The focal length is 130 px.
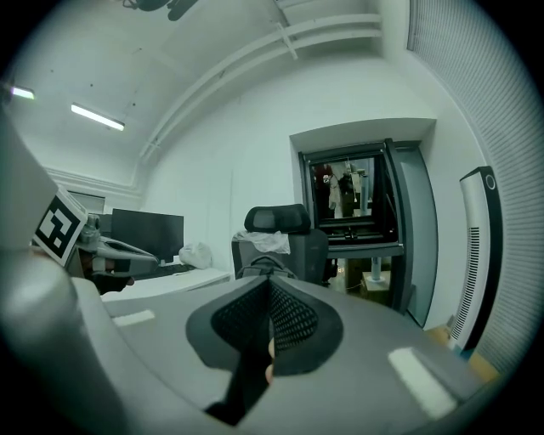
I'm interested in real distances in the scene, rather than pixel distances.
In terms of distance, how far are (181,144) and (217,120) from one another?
1.022 metres

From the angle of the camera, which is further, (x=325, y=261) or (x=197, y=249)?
(x=197, y=249)

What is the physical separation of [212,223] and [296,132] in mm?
1173

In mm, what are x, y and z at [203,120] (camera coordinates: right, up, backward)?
(-1123, 1573, -1731)

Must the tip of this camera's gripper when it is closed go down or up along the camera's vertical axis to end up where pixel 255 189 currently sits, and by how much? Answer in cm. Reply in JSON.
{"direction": "up", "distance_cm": 26.3}

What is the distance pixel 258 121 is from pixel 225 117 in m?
0.664

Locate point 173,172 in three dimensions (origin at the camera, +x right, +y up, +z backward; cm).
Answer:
(-174.2, 75.7, -193.9)

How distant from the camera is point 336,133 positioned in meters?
0.903

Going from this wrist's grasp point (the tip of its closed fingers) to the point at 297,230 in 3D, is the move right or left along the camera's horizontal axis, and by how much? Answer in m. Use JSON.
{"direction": "right", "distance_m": 0.155}

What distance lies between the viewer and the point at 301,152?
3.922 feet

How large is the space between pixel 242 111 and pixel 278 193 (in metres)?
1.202

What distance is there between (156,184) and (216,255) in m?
2.603

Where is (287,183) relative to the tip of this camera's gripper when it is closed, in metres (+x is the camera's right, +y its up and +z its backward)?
(0.132, 0.282, -0.822)

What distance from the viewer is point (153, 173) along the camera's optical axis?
2678 millimetres

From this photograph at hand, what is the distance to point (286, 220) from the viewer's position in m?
0.741

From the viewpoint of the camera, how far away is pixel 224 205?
1.218 meters

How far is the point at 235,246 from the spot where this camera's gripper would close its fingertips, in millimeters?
702

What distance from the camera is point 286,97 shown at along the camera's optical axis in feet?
3.397

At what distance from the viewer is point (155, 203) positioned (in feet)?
7.400

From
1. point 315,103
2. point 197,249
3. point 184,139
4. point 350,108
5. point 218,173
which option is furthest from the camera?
point 184,139

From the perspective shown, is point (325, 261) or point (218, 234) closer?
point (325, 261)

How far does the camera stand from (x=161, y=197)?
2076mm

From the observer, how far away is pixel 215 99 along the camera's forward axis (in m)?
1.592

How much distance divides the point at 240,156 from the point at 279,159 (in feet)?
1.420

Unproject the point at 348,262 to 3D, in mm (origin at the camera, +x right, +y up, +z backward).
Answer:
(1466, -912, -2148)

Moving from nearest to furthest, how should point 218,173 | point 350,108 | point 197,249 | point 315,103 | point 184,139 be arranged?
point 350,108 → point 315,103 → point 197,249 → point 218,173 → point 184,139
